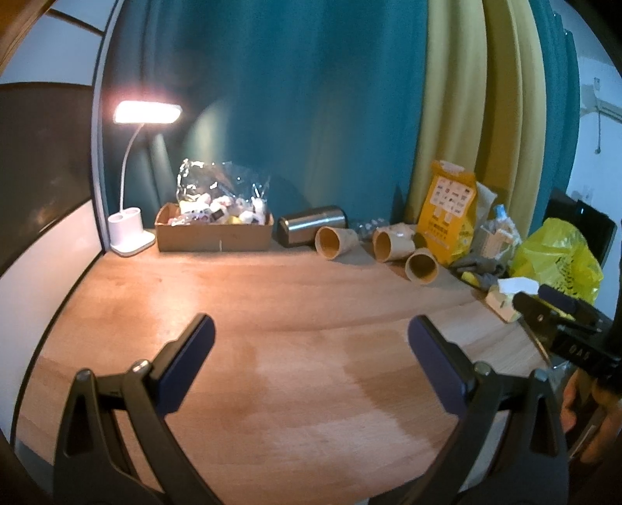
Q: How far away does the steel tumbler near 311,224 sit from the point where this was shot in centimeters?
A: I'd estimate 54.2 cm.
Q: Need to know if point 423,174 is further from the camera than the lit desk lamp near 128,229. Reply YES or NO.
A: YES
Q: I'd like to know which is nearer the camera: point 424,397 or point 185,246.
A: Point 424,397 sits closer.
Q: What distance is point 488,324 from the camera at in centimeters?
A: Depth: 36.6 cm.
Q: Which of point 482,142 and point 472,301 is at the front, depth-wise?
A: Point 472,301 is closer to the camera.
